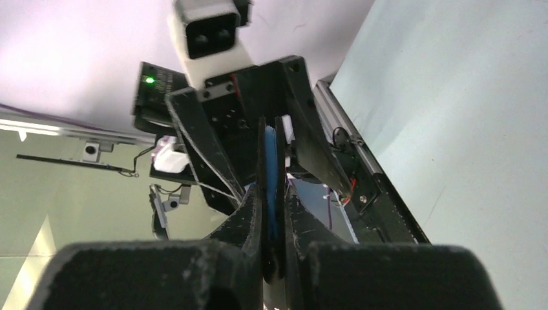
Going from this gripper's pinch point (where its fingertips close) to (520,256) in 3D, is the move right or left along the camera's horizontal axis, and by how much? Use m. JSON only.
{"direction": "right", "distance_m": 0.274}

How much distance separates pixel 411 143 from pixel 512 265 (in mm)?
217

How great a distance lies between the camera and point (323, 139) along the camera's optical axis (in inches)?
8.65

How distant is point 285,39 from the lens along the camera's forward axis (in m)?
0.707

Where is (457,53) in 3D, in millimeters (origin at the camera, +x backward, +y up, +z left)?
(-411, 153, -271)

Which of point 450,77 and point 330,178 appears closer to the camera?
point 330,178

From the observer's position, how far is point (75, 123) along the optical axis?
755 mm

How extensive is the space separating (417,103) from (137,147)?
2.493ft

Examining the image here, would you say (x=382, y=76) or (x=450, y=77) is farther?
(x=382, y=76)

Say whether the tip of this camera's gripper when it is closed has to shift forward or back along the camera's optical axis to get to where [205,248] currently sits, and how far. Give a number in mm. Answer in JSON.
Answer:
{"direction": "back", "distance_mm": 116}

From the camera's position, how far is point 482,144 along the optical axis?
1.188ft

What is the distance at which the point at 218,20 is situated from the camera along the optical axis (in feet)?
0.656

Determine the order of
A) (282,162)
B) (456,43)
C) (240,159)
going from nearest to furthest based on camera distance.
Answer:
1. (282,162)
2. (240,159)
3. (456,43)

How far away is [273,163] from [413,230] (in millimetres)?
406

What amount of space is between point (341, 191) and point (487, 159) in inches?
10.47

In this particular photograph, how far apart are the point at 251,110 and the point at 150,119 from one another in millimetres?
114

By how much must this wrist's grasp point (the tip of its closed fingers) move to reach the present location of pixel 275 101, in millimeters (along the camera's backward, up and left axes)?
(-94, 65, 0)

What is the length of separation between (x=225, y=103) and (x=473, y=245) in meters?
0.359

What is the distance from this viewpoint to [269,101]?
241 millimetres

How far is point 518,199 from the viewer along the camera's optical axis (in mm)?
317

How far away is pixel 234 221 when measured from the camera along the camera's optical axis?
9.1 cm

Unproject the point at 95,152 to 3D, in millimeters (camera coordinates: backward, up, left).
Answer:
(-779, 12, 511)

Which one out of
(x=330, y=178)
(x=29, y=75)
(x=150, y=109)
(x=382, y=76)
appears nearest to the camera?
(x=330, y=178)

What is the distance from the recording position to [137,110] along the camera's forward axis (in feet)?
0.881

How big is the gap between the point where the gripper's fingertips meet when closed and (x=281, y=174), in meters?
0.029

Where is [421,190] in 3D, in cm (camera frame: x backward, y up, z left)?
(-43.9, -5.5, -23.1)

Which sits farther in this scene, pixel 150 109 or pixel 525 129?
pixel 525 129
